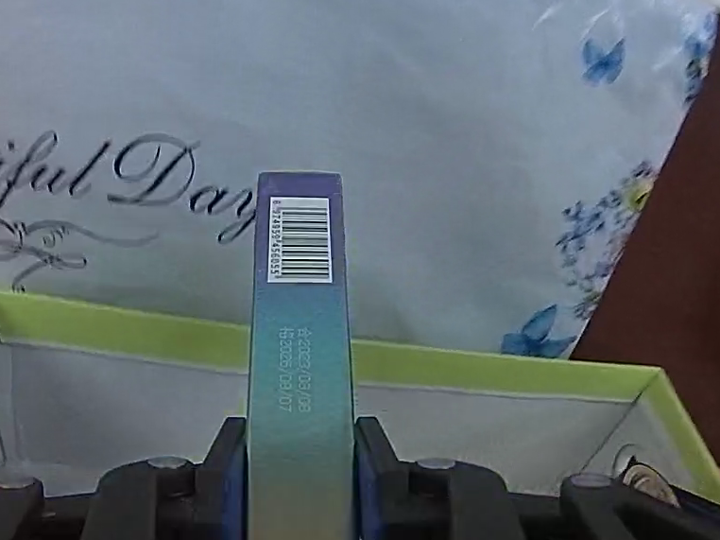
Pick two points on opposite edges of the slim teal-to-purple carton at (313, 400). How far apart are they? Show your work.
Real span ≈ 2.0 cm
Endpoints: (248, 400), (352, 400)
Span in the image = 352 − 248 = 104 px
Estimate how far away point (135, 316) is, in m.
0.228
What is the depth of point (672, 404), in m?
0.267
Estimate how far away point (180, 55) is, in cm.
20.7
